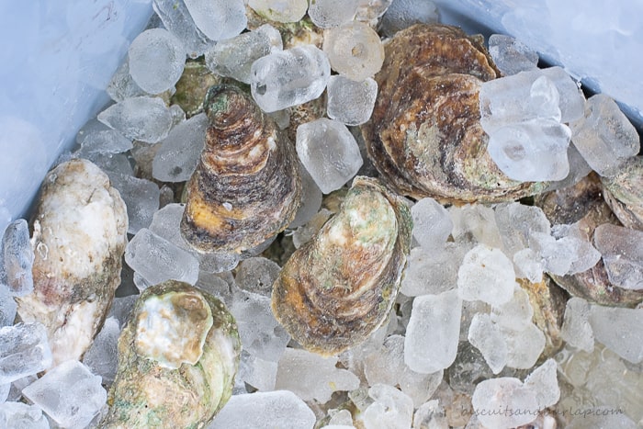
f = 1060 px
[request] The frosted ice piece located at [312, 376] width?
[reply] Roughly 2.0 cm.
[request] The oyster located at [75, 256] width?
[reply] Roughly 3.6 cm.
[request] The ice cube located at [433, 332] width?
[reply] Roughly 2.2 cm.
